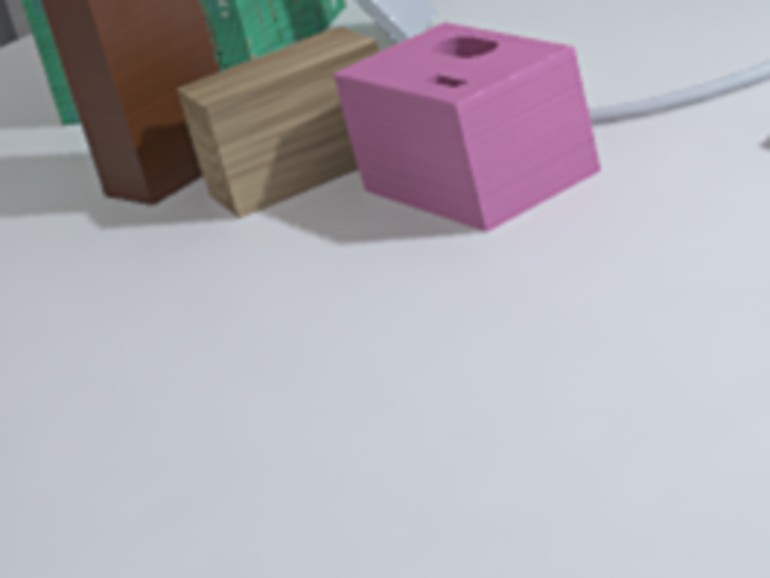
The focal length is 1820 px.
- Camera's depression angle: 25°
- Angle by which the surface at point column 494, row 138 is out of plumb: 0°
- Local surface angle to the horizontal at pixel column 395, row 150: 90°
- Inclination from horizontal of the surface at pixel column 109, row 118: 89°
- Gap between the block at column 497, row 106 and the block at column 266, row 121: 1.6 cm
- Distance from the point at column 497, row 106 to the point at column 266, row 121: 10.7 cm
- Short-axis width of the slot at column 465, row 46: 1.6 cm
